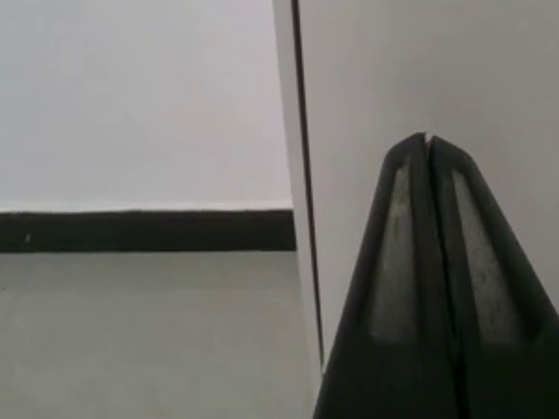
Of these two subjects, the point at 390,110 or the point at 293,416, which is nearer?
the point at 390,110

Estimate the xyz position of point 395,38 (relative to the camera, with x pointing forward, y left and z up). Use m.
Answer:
(0.265, -0.051, 0.076)

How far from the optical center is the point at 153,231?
73.2 centimetres

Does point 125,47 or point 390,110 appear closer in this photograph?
point 390,110

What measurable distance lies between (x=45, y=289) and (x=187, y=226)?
0.168 meters

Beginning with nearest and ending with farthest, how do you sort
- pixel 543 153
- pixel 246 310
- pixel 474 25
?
1. pixel 474 25
2. pixel 543 153
3. pixel 246 310

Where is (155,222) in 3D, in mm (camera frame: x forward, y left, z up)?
(724, 135, -14)

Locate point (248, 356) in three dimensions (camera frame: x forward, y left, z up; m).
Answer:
(0.648, 0.028, -0.149)

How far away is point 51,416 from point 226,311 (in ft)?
0.613

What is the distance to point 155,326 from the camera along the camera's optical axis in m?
0.683

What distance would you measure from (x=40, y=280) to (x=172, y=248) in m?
0.147

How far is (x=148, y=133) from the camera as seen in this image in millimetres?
646

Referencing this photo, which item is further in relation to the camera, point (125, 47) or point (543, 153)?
point (125, 47)

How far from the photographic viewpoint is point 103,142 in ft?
2.162

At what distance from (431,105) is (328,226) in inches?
3.77

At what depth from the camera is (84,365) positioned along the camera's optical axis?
66.2cm

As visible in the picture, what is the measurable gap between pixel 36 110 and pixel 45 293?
210mm

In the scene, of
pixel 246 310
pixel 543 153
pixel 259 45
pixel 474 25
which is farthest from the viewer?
pixel 246 310

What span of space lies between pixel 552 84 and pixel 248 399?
0.445 metres

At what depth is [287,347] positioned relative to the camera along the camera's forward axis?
0.649 m

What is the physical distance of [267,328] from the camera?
66.7cm

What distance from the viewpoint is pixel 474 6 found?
9.96 inches

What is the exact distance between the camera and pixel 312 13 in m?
0.259
